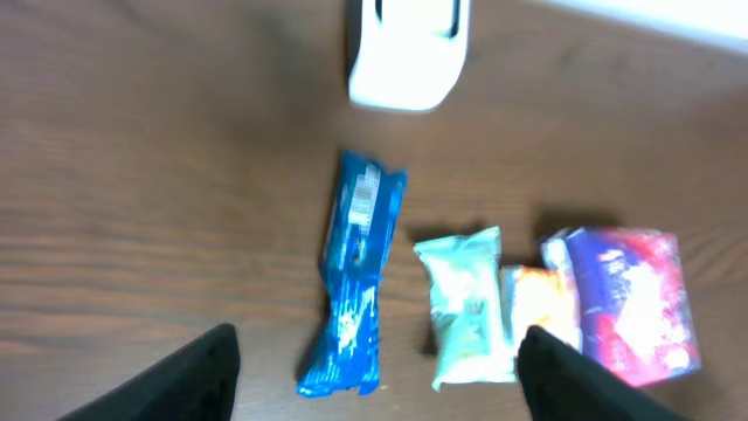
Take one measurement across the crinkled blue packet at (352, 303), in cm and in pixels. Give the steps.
True size ≈ 16.8 cm
Opposite edges: (337, 389), (379, 163)
Apparent size = √((379 - 337)² + (389 - 163)²) = 230 px
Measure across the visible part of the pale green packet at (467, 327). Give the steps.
True size ≈ 11.0 cm
Opposite edges: (456, 236), (474, 381)
Apparent size = √((474 - 456)² + (381 - 236)²) = 146 px
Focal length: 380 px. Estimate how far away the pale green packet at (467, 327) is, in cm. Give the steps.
Depth = focal length × true size / apparent size = 380 × 11.0 / 146 = 28.6 cm
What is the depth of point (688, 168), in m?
0.474
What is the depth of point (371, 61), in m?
0.270
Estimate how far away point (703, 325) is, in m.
0.428
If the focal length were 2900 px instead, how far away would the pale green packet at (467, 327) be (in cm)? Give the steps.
Depth = focal length × true size / apparent size = 2900 × 11.0 / 146 = 218.5 cm
